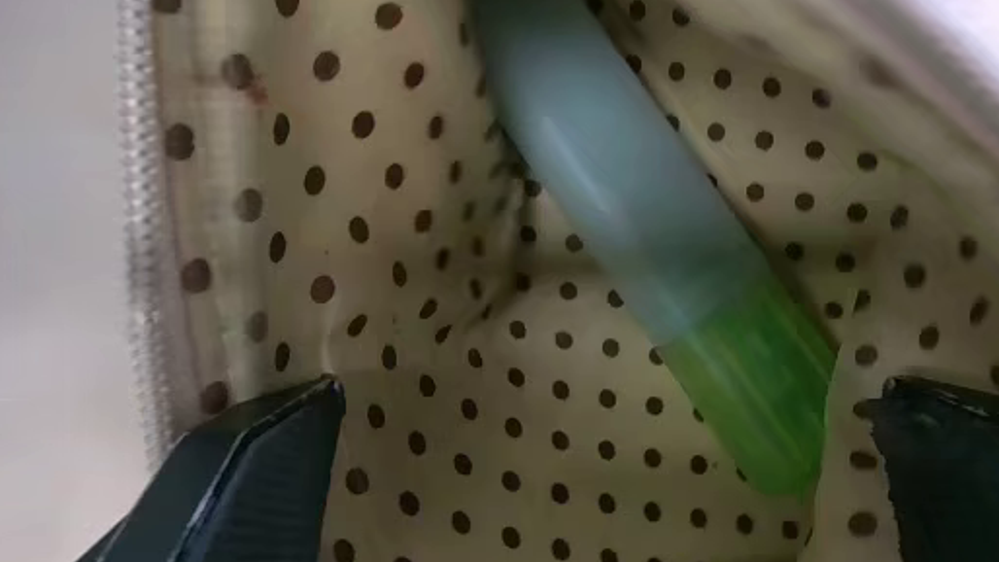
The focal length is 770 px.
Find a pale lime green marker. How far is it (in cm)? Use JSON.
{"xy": [745, 352], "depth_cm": 12.7}
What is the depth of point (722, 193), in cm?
13.4
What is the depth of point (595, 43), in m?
0.13
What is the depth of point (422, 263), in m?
0.12
